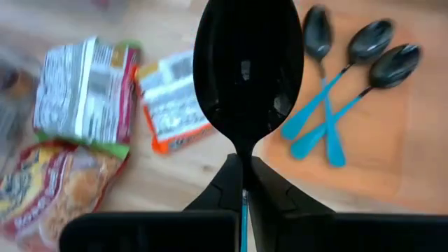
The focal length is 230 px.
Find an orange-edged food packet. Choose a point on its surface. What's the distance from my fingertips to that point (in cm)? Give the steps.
Where the fingertips would meet: at (246, 165), depth ≈ 10.9 cm
Orange-edged food packet: at (179, 125), depth ≈ 26.2 cm
Ahead = object depth - fingertip depth = 26.2 - 10.9 = 15.3 cm
Right of the fingertips ≈ -6.2 cm
Down from the fingertips ≈ -2.0 cm
Straight-line distance = sqrt(ahead^2 + right^2 + down^2) = sqrt(15.3^2 + (-6.2)^2 + (-2.0)^2) = 16.6 cm
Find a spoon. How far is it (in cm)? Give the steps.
Location: (369, 43)
Opposite edges: (281, 131), (390, 22)
Span in pixels = sqrt((390 - 281)^2 + (131 - 22)^2) = 154 px
Real span ≈ 19.3 cm
Distance from the camera = focal length * real span / span in pixels = 230 * 19.3 / 154 = 28.8 cm
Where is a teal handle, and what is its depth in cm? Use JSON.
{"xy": [291, 129], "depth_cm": 28.0}
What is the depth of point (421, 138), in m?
0.272
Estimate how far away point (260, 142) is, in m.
0.280
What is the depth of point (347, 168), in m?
0.272
